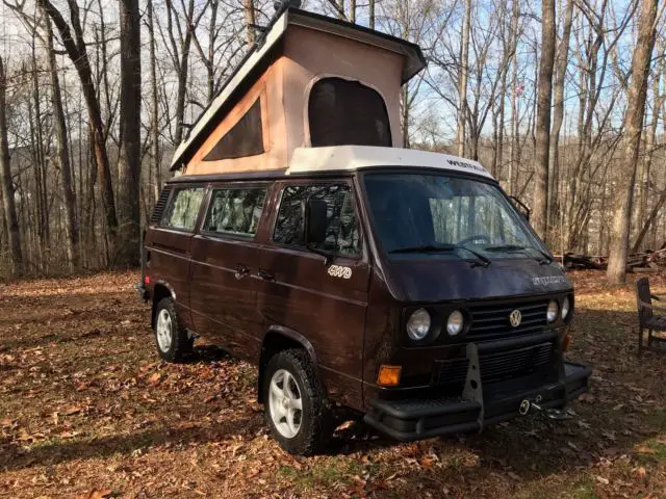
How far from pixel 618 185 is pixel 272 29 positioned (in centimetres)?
1008

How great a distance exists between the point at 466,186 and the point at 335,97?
6.68 feet

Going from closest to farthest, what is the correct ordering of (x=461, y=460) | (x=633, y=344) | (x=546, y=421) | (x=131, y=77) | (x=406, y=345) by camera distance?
(x=406, y=345) → (x=461, y=460) → (x=546, y=421) → (x=633, y=344) → (x=131, y=77)

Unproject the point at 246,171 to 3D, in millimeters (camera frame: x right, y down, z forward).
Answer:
(-921, -833, 5613)

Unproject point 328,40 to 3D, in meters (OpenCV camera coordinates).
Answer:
(-0.05, -2.26, 5.71)

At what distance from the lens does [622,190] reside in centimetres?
1220

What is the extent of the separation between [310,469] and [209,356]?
3131 mm

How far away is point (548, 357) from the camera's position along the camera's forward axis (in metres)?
4.03

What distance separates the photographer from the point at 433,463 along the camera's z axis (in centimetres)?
410

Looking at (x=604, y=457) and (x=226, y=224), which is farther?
(x=226, y=224)

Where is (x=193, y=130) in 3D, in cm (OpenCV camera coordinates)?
(-181, -154, 686)

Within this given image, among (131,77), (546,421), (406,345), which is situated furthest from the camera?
(131,77)

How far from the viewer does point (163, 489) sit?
12.2 ft

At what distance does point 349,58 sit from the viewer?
5902 millimetres

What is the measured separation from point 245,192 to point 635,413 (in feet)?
14.5

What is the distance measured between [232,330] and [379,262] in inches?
81.1

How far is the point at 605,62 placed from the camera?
80.2 ft

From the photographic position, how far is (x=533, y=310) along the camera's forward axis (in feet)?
12.7

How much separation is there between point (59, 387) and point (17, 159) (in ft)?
114

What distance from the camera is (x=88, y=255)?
653 inches

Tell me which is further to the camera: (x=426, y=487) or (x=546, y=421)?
(x=546, y=421)

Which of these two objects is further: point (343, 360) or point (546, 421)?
point (546, 421)

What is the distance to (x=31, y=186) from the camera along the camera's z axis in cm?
3550
